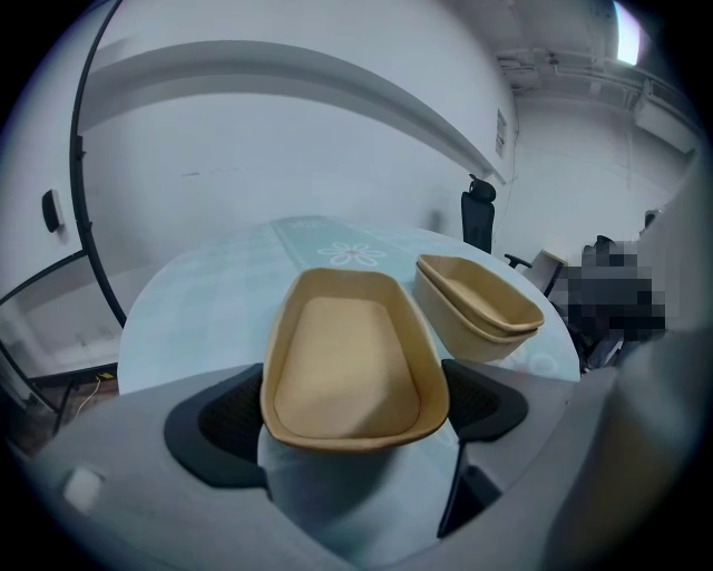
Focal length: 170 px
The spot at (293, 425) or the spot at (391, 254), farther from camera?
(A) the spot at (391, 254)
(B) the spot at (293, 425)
A
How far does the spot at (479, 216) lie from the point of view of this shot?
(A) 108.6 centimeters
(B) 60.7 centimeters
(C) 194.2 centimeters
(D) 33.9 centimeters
A
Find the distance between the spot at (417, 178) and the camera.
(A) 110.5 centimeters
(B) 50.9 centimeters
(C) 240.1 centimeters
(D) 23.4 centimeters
A
